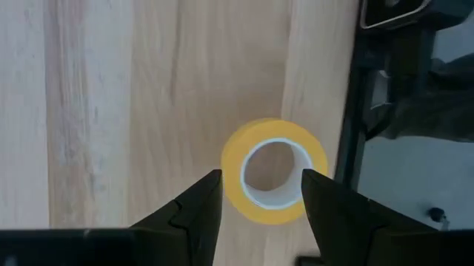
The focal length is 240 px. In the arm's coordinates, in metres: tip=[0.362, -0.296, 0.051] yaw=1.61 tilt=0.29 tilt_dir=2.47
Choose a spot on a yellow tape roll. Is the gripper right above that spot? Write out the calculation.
Yellow tape roll: pixel (274, 171)
Where the gripper would land: (248, 163)
Offset right in the image ≈ 0.024 m
Offset up in the image ≈ -0.013 m
Image right, in the arm's axes = (cos(yaw), sin(yaw)) = (cos(1.61), sin(1.61)) = (-0.039, 0.999)
Image up, in the arm's axes = (-sin(yaw), cos(yaw)) = (-0.999, -0.039)
Move = offset right · image right + offset up · image up = 0.024 · (-0.039, 0.999) + (-0.013) · (-0.999, -0.039) = (0.012, 0.024) m
New position = tip + move = (0.362, -0.296) + (0.012, 0.024) = (0.374, -0.272) m
Distance to move = √(0.012² + 0.024²) = 0.027 m
Lined up (within 0.02 m)? 0.027 ≥ 0.02, so no
